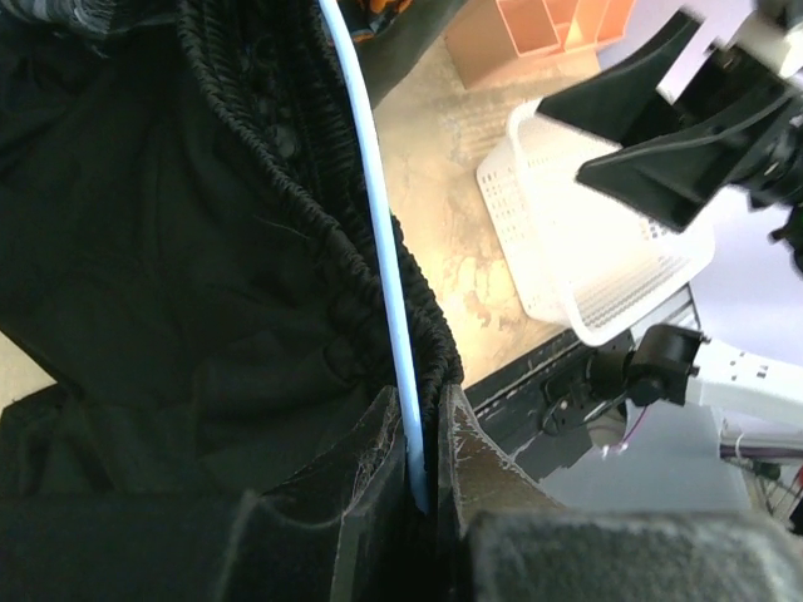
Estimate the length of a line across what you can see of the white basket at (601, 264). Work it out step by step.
True size: about 27.2 cm
Edges: (489, 154), (656, 306)
Size in the image = sqrt((656 - 489)^2 + (306 - 154)^2) = 226 px
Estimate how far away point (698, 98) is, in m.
0.36
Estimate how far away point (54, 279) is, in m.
0.37
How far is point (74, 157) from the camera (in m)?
0.38
